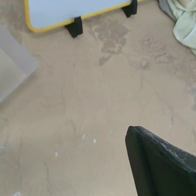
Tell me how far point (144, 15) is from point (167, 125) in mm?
245

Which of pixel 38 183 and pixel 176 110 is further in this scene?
pixel 176 110

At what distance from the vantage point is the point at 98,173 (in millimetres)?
404

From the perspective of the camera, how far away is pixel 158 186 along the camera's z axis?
0.116 meters

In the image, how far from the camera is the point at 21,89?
14.56 inches

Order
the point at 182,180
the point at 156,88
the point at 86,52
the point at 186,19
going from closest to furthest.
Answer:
the point at 182,180, the point at 86,52, the point at 156,88, the point at 186,19

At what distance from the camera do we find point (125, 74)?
48.2 cm

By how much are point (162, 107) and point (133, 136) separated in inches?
14.99

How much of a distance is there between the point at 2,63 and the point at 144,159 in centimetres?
29.9

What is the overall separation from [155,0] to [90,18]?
0.198m

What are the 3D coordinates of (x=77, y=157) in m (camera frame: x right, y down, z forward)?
(-0.034, 0.095, 0.392)

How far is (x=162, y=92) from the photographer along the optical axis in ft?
1.709

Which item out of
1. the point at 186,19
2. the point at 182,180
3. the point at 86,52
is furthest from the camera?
the point at 186,19

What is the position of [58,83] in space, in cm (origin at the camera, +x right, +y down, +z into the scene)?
(-6.8, -2.5, 40.5)

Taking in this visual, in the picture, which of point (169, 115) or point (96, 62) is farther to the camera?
point (169, 115)

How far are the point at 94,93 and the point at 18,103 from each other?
13.6 centimetres

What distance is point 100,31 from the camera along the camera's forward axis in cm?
47.7

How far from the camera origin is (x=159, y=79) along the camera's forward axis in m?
0.526

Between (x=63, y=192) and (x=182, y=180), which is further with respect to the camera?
(x=63, y=192)

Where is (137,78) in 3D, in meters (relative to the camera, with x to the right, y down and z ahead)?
(0.076, -0.040, 0.495)

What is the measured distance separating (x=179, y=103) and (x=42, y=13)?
1.109ft

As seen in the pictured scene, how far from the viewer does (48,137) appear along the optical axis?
14.75 inches

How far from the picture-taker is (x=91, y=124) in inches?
16.49
